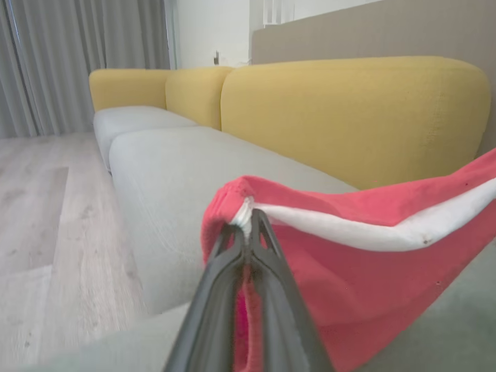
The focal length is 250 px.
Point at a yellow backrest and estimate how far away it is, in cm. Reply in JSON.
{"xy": [376, 119], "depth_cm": 66.3}
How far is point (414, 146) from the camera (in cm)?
60.2
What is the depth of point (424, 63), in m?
0.59
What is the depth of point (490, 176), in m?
0.19
